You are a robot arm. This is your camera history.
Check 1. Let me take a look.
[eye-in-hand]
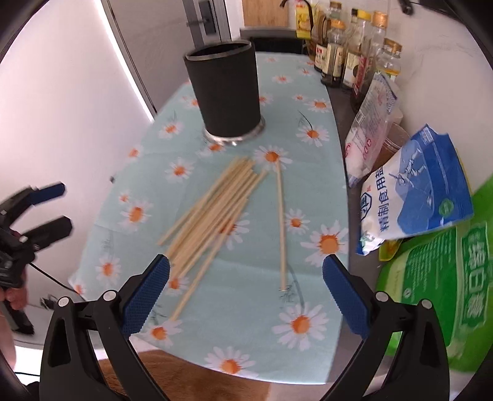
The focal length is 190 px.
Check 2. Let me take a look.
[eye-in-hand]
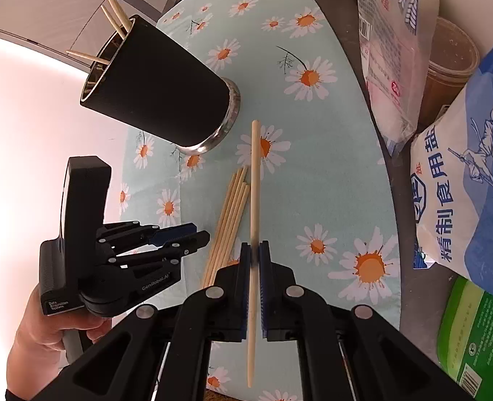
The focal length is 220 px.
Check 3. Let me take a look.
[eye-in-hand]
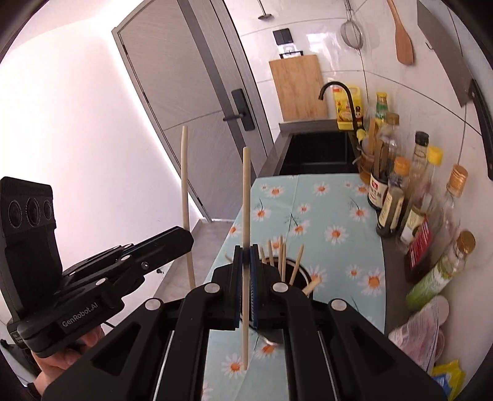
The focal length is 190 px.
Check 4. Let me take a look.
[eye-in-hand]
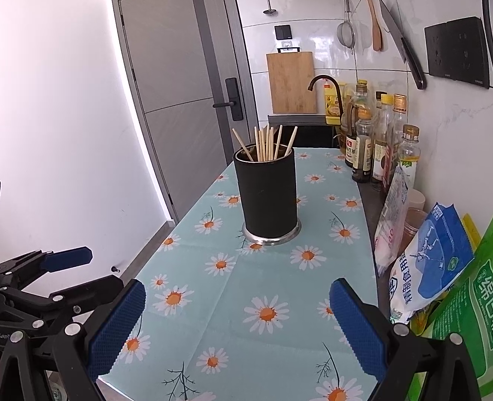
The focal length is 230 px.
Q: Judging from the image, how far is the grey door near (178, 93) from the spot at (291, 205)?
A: Roughly 135.8 centimetres.
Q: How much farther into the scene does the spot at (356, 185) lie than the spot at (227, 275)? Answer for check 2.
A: 8.5 centimetres farther.
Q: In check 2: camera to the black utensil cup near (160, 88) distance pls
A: The camera is 17.7 centimetres from the black utensil cup near (160, 88).
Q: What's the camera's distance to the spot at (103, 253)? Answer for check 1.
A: Roughly 23.7 centimetres from the viewpoint.
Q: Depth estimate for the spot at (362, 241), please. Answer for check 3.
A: I'd say 38.5 centimetres.
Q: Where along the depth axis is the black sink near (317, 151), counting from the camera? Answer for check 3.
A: Close to 97.0 centimetres.
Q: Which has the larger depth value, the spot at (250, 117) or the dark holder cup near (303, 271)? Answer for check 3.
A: The farther one is the spot at (250, 117).
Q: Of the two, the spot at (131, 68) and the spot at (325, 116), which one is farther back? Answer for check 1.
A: The spot at (131, 68) sits farther back.
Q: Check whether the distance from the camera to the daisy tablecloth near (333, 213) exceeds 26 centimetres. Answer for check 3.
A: yes
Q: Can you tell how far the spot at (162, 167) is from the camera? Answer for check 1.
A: 30.7 centimetres or so.
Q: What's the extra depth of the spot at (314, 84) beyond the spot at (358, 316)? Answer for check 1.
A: by 34.5 centimetres
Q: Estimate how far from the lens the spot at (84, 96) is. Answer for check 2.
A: Estimated at 16.7 centimetres.
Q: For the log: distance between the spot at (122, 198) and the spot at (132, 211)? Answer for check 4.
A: It's about 14.8 centimetres.
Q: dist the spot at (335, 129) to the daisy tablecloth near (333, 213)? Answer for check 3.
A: Around 61.4 centimetres.
